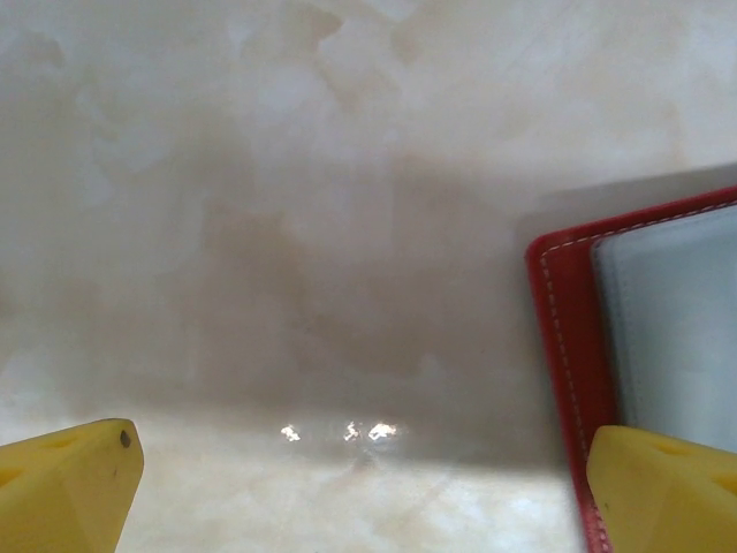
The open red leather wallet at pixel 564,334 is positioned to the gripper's right.
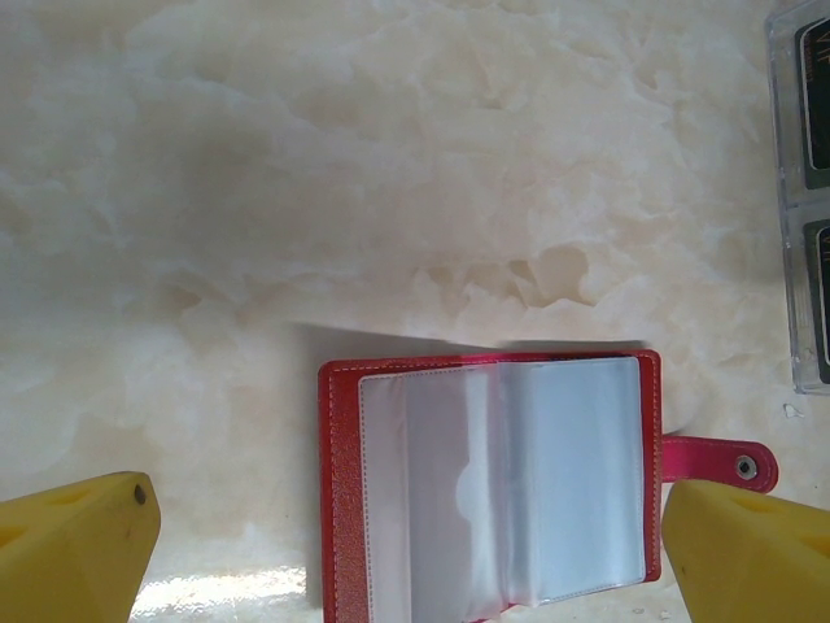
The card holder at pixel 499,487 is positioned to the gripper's right.
